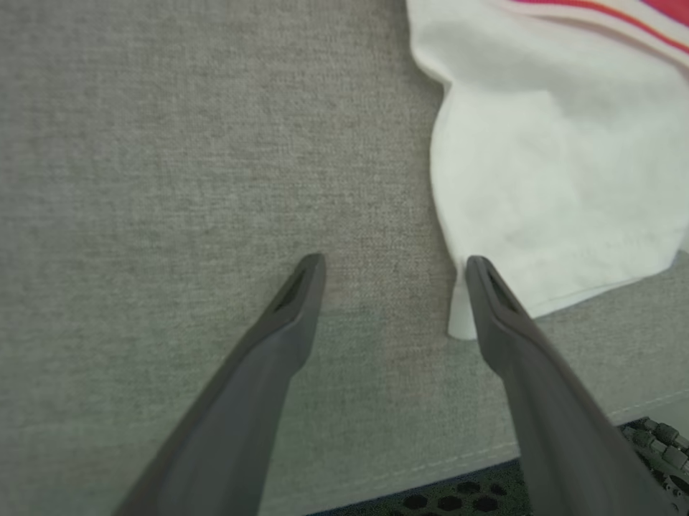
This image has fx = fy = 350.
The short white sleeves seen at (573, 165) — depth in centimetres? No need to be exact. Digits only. 12
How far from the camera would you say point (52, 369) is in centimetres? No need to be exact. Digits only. 10
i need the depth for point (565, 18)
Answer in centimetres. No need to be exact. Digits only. 10
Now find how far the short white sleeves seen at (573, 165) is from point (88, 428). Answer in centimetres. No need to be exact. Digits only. 17
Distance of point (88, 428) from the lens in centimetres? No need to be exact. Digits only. 10
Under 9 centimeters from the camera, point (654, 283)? no
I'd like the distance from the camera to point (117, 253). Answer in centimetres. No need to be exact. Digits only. 10
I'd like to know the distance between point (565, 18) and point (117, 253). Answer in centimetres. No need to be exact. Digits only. 16
